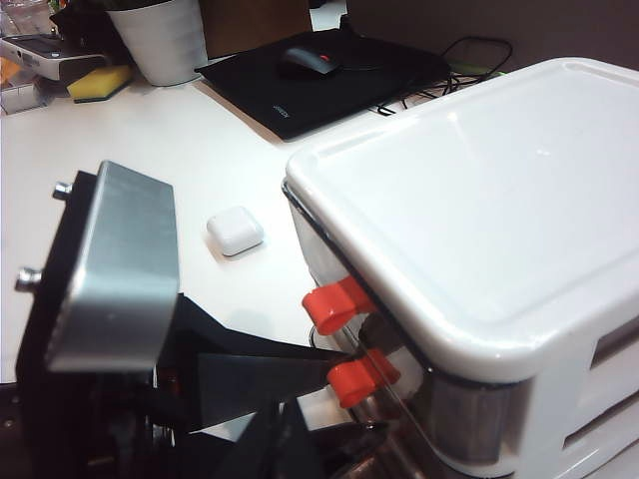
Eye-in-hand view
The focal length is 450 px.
Comparing the white pebble-like case seen at [237, 230] with the mouse seen at [311, 62], the nearer to the camera is the white pebble-like case.
The estimated width of the white pebble-like case seen at [237, 230] is 4.2 centimetres.
The camera's distance to the white cup seen at [161, 34] comes out to 78.7 centimetres.
